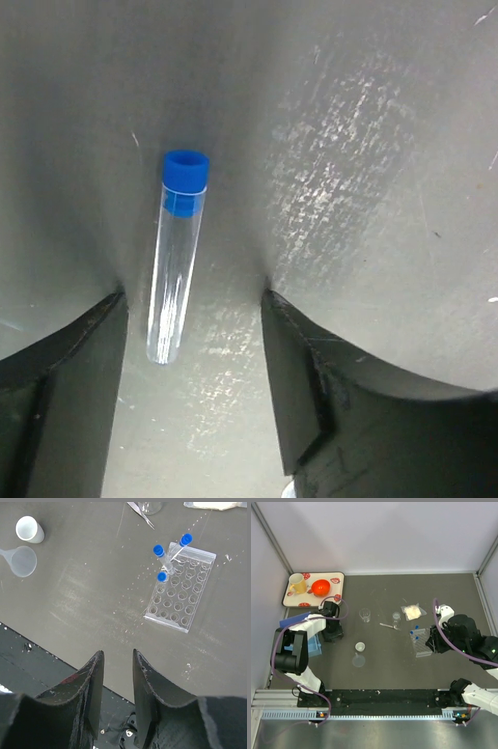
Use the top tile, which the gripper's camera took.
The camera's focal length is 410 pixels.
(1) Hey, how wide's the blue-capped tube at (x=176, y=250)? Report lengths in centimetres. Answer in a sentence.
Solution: From the image, the width of the blue-capped tube at (x=176, y=250) is estimated at 1.3 cm.
